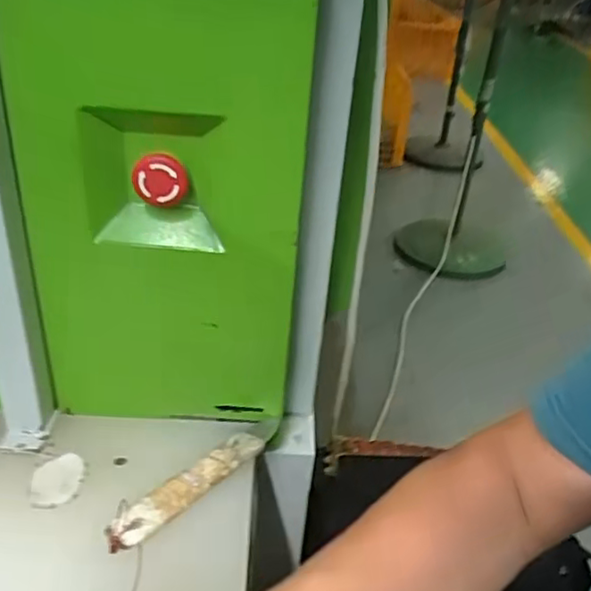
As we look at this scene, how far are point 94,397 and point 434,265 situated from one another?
1.699 metres

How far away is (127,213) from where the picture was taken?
0.470m

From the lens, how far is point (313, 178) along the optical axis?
44.4 centimetres

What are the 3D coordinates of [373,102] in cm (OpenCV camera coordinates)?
(6.2, -15.3, 50.1)

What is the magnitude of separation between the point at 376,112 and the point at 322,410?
44.0 centimetres

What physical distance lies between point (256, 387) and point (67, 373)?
19.8cm

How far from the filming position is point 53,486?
0.477 metres

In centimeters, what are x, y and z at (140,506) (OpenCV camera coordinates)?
(-11.3, 15.4, 46.0)

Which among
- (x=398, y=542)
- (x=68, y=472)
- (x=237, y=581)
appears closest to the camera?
(x=398, y=542)

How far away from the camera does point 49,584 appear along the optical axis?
43.5 centimetres

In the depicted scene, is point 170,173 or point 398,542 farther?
point 170,173

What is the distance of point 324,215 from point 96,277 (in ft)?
0.694

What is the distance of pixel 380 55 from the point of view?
483 mm

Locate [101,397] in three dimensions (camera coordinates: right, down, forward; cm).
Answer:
(-21.0, 11.0, 68.3)

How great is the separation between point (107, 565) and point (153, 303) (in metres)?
0.232

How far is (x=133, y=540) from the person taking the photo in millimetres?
440

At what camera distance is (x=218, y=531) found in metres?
0.448

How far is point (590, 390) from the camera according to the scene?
339 millimetres

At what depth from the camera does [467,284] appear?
2333 millimetres

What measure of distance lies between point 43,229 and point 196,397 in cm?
26.4

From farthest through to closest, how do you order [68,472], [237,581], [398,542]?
[68,472]
[237,581]
[398,542]

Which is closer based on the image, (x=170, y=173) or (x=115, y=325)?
(x=170, y=173)

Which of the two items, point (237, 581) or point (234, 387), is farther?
point (234, 387)
